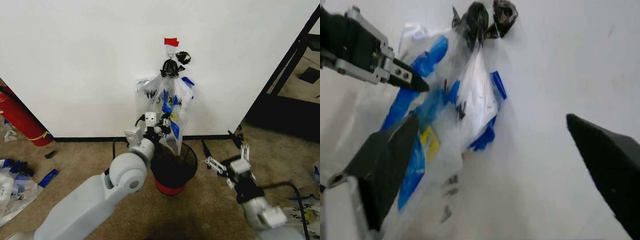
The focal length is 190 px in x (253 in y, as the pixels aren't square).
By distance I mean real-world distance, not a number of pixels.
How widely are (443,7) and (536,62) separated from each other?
24.3 cm

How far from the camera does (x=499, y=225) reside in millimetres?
485

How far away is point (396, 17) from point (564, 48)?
1.365 feet

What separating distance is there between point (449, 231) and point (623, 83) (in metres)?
0.49

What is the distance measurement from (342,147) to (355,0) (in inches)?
13.14

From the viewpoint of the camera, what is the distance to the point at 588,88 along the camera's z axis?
0.40 metres

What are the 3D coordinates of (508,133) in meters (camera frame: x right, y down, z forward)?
(0.068, 0.023, 0.450)

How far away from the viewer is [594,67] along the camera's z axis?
394 millimetres

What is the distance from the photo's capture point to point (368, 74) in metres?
0.24

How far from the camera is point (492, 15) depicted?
1.365ft

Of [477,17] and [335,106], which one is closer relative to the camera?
[477,17]

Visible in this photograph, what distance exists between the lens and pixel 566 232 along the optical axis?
1.481 ft

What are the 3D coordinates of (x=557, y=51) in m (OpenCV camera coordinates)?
(0.168, -0.112, 0.404)

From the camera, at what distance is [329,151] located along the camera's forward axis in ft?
1.90

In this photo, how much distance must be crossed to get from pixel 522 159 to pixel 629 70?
0.26 m

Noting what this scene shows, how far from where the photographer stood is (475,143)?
437 millimetres

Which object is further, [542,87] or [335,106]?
[335,106]

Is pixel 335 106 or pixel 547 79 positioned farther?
pixel 335 106

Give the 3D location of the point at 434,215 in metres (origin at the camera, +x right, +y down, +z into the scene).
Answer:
(-0.110, 0.171, 0.442)

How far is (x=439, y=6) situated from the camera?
445 millimetres

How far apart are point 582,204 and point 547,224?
0.288 feet
